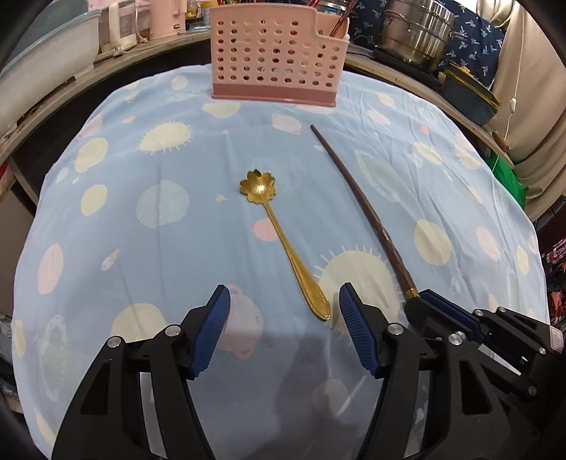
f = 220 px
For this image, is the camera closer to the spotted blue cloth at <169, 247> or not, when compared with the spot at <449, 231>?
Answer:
yes
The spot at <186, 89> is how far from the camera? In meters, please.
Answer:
around 0.276 m
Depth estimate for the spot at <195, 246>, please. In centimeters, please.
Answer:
around 13.8 cm
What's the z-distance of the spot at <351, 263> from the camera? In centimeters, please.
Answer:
around 14.5 cm
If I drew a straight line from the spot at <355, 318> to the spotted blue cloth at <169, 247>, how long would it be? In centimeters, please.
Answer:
around 12.3 cm
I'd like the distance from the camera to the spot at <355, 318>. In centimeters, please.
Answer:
around 9.3 cm
